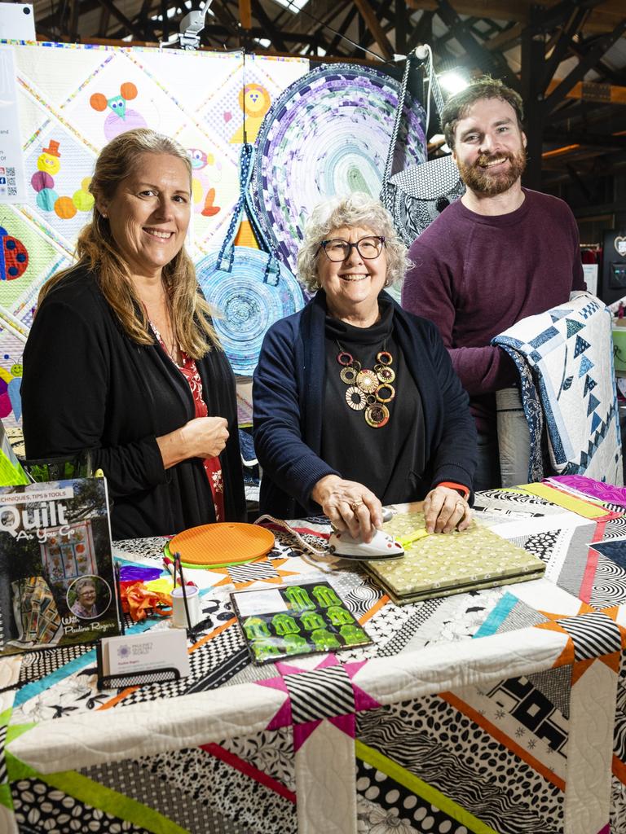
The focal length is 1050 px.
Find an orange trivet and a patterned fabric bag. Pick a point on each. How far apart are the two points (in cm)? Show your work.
Orange trivet: pixel (220, 545), depth ~ 161.3 cm
Patterned fabric bag: pixel (421, 179), depth ~ 276.7 cm
Offset in the image plane ~ 92.4 cm
Depth offset = 276.7 - 161.3 = 115.4 cm
Straight-line distance = sqrt(offset in the image plane**2 + depth offset**2) = sqrt(92.4**2 + 115.4**2) = 147.8 cm
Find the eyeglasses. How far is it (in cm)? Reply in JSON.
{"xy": [346, 248], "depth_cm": 188.9}
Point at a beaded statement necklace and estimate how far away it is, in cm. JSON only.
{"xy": [369, 385], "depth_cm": 188.1}
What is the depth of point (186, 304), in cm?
193.5
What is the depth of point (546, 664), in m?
1.34
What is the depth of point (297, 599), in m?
1.44
